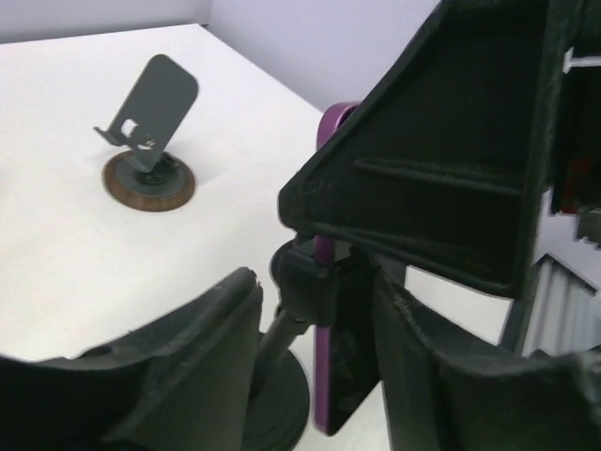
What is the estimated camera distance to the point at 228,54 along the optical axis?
2.367 feet

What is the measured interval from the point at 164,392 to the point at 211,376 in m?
0.024

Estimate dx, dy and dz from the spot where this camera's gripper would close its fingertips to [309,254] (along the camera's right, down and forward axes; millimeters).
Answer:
(-2, -8, 0)

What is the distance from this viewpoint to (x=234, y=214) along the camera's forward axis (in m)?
0.464

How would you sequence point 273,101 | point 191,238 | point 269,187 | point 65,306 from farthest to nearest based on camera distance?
1. point 273,101
2. point 269,187
3. point 191,238
4. point 65,306

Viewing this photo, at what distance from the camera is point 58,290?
0.342 m

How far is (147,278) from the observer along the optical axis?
0.375 metres

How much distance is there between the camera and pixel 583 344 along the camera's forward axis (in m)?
0.513

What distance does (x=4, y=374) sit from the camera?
40mm

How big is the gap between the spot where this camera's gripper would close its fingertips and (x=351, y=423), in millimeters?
248

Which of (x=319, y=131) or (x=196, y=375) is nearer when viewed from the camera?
(x=196, y=375)

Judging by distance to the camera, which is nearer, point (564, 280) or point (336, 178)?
point (336, 178)

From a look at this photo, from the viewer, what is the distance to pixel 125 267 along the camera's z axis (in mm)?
377

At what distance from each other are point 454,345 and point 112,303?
333mm

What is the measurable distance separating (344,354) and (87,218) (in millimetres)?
328

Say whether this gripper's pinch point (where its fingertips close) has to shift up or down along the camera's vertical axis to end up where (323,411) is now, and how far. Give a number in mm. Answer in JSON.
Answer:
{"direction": "down", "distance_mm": 60}

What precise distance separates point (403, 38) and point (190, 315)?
61.6 cm

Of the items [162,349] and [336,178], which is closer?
[162,349]

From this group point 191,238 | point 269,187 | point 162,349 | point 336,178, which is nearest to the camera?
point 162,349

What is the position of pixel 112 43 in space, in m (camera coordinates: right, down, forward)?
(-0.277, -0.269, 0.620)

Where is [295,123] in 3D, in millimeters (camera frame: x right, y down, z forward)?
(-7, -159, 641)

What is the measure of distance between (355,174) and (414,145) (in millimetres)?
20

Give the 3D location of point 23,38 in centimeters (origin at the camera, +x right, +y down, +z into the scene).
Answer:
(-36.6, -24.7, 56.3)

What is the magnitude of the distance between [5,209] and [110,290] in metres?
0.123

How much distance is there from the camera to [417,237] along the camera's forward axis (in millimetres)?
108

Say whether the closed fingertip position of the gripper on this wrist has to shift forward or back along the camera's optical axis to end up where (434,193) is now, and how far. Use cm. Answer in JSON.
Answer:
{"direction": "back", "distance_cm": 4.8}

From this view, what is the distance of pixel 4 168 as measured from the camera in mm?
406
